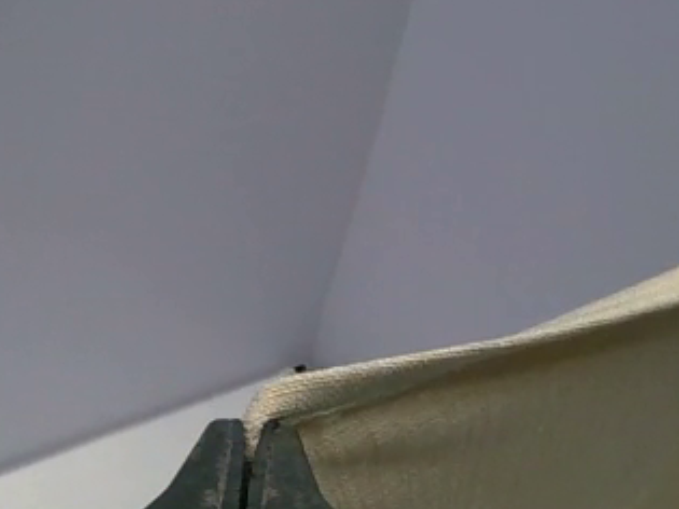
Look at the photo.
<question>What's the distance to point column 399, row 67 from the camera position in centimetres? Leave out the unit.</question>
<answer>104.3</answer>
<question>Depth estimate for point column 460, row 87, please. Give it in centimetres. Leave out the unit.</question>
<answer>99.3</answer>
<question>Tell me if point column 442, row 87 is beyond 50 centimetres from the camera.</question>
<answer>yes</answer>
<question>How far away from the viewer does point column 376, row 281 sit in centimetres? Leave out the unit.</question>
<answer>112.6</answer>
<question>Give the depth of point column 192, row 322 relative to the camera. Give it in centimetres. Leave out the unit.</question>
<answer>100.0</answer>
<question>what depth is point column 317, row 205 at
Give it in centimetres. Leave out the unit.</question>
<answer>107.2</answer>
